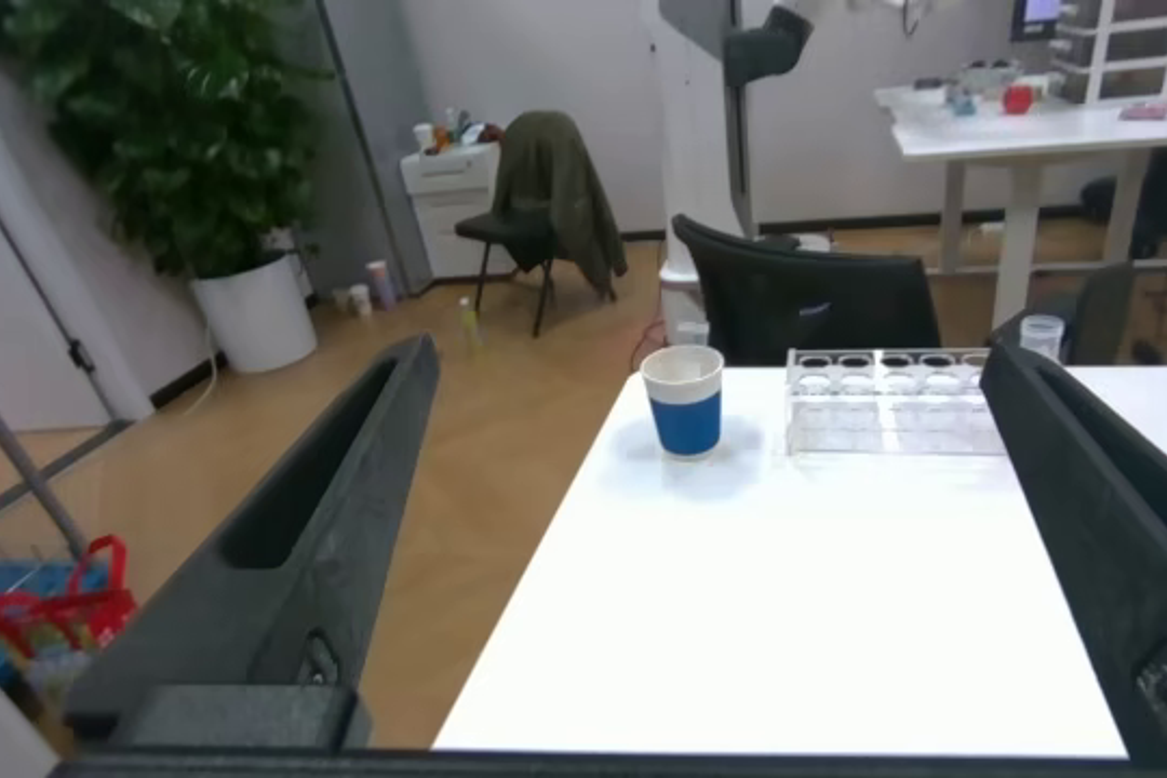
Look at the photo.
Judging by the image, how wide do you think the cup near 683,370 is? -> roughly 0.063 metres
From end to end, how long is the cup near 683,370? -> roughly 0.104 metres
